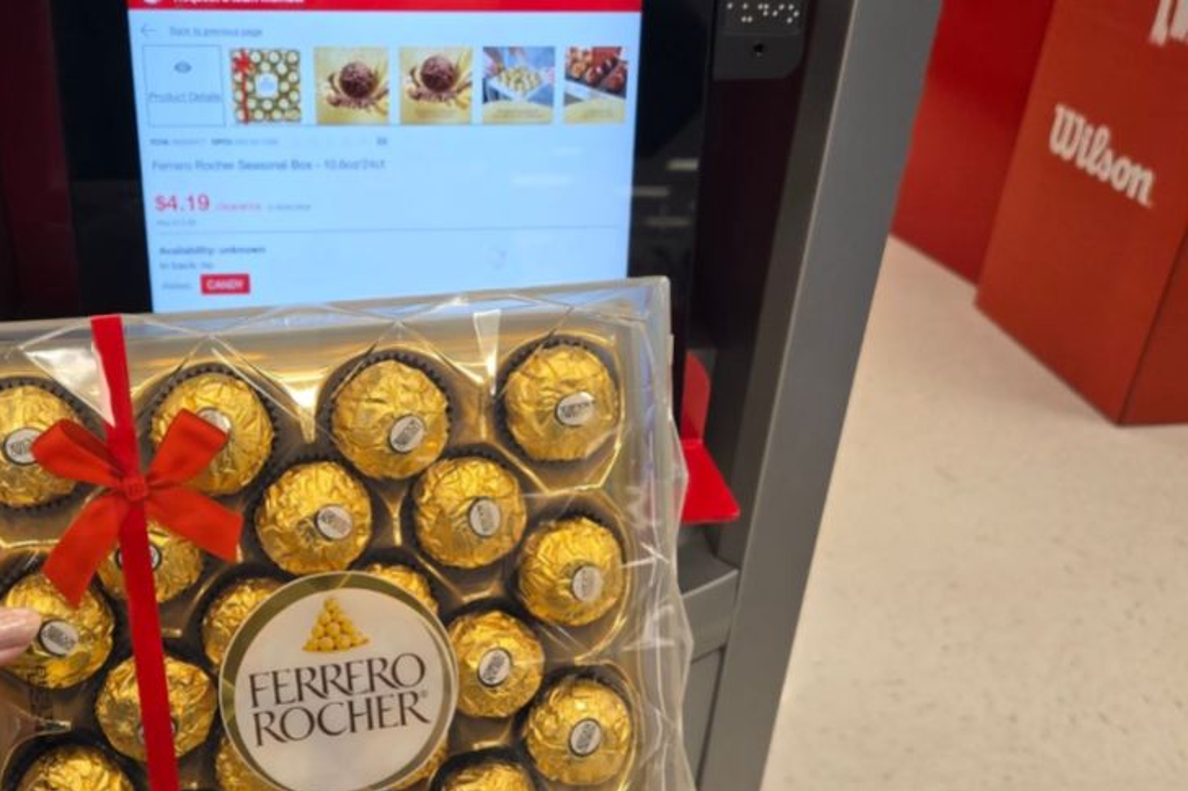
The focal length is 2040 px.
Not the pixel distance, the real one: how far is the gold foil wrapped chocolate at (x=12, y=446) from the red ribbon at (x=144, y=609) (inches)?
about 2.3in
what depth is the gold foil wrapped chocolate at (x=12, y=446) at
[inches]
about 22.2in
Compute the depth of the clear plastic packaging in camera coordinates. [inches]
about 22.6in
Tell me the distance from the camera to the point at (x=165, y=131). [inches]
about 24.6in
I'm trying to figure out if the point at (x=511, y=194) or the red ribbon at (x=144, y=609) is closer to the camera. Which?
the red ribbon at (x=144, y=609)
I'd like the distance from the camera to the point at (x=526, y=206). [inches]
about 25.6in
